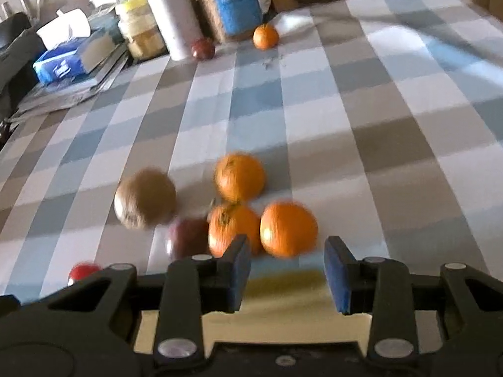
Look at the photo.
Input: Which direction, right or left, would the kiwi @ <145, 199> need to go to end up on the other side of the large orange @ <288, 226> as seen by the camera?
Output: right
Input: Which direction, left or right as seen in the image, should the large orange @ <288, 226> be nudged to get it closer to the kiwi?
Output: left
